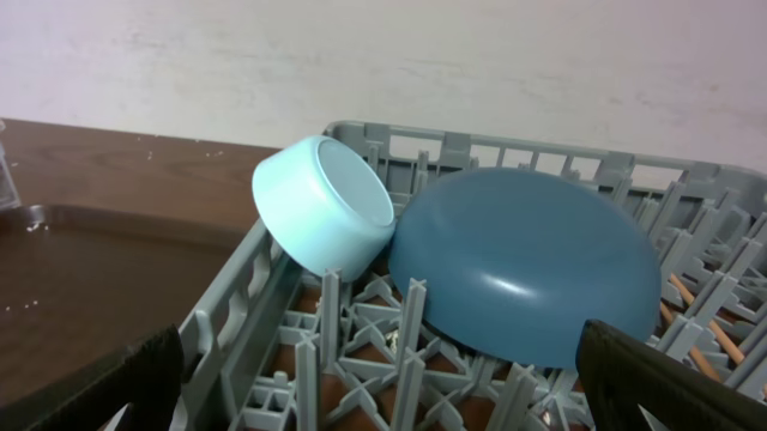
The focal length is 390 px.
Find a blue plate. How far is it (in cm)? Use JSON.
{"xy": [533, 258], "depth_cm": 24.1}
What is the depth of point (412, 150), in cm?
51.5
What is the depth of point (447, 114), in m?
0.578
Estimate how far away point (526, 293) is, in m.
0.226
